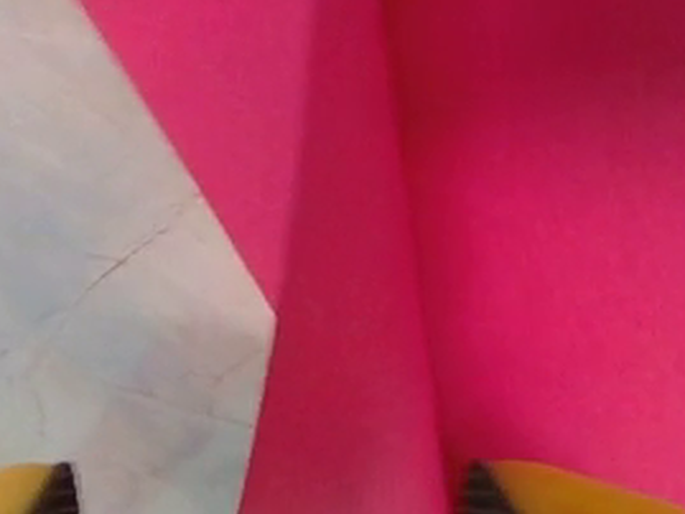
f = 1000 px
Question: I'd like the distance from the camera to the surface at (416, 92). In centimetres, please. Leave out the unit.
Answer: 12

Question: How far away does the surface at (426, 159) sit from the point where this was shot, in centimetres? Leave out the unit.
Answer: 12

Question: How far is the surface at (233, 273) from me, looking through this camera, in centimetres? Leave out the unit.
Answer: 16

Question: What's the difference between how far the surface at (90, 304) is and how far the surface at (668, 49) is from the camera, in centimetres? Leave out the unit.
Answer: 9

Question: What is the true 3D distance from the surface at (416, 92) to the surface at (459, 153), in centimetres? Leave out the unit.
Answer: 1

Question: What's the depth of the surface at (370, 115) in this frame, in centimetres? Leave out the unit.
Answer: 12

